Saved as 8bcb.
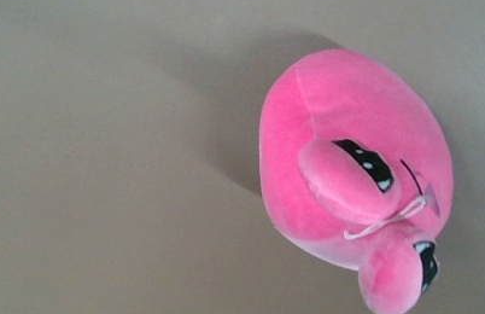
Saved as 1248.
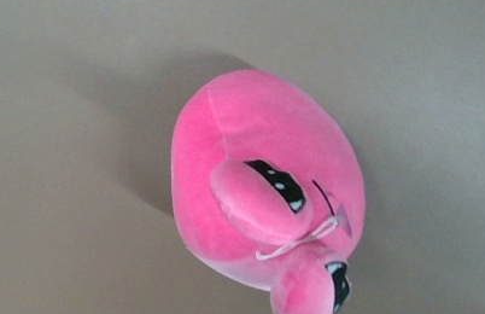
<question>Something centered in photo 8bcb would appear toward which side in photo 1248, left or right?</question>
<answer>Left</answer>
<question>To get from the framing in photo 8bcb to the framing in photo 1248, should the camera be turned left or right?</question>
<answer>Right</answer>
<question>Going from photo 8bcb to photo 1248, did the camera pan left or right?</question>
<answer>Right</answer>
